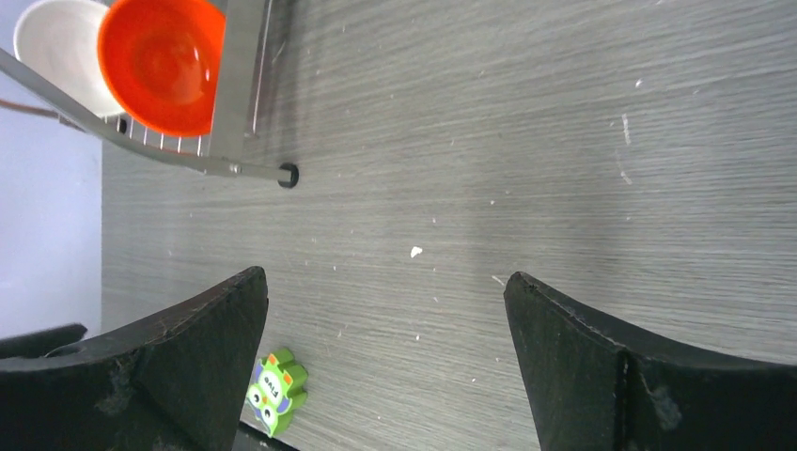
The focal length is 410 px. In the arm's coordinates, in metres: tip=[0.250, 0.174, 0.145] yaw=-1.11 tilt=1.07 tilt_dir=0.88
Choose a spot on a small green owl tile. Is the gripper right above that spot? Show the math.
Small green owl tile: pixel (274, 395)
Spot straight below the gripper: (514, 267)
Gap right in the picture: about -0.215 m
Gap up in the picture: about -0.118 m
Picture right, in the arm's axes = (cos(yaw), sin(yaw)) = (cos(-1.11), sin(-1.11)) = (0.445, -0.896)
Picture up, in the arm's axes = (-sin(yaw), cos(yaw)) = (0.896, 0.445)
Move = gap right * picture right + gap up * picture up = -0.215 * (0.445, -0.896) + (-0.118) * (0.896, 0.445) = (-0.201, 0.140) m
Goal = tip + move = (0.250, 0.174) + (-0.201, 0.140) = (0.049, 0.314) m
Length of the move = sqrt((-0.201)^2 + 0.140^2) = 0.245 m
Lined up (within 0.02 m)? 0.245 >= 0.02, so no
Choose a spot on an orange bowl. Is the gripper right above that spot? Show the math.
Orange bowl: pixel (162, 35)
Spot straight below the gripper: (514, 267)
Gap right in the picture: about -0.238 m
Gap up in the picture: about 0.182 m
Picture right, in the arm's axes = (cos(yaw), sin(yaw)) = (cos(-1.11), sin(-1.11)) = (0.445, -0.896)
Picture up, in the arm's axes = (-sin(yaw), cos(yaw)) = (0.896, 0.445)
Move = gap right * picture right + gap up * picture up = -0.238 * (0.445, -0.896) + 0.182 * (0.896, 0.445) = (0.057, 0.294) m
Goal = tip + move = (0.250, 0.174) + (0.057, 0.294) = (0.307, 0.468) m
Length of the move = sqrt(0.057^2 + 0.294^2) = 0.299 m
Lined up (within 0.02 m)? 0.299 >= 0.02, so no
